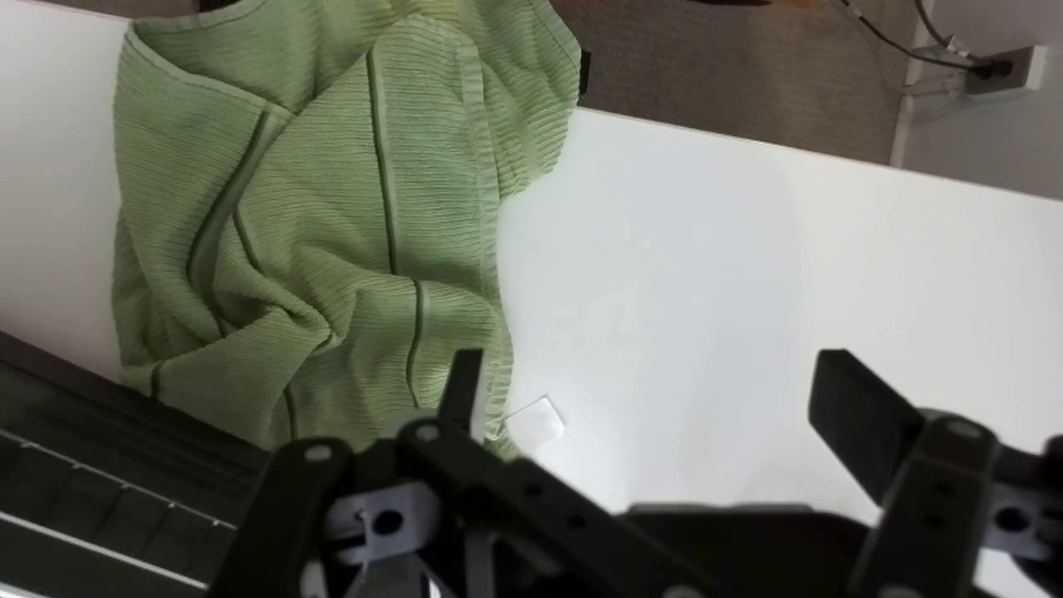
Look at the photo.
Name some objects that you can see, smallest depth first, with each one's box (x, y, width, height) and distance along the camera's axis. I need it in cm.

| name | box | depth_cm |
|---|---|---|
| green towel | [113, 0, 466, 451] | 36.6 |
| white power outlet | [966, 46, 81, 54] | 112.3 |

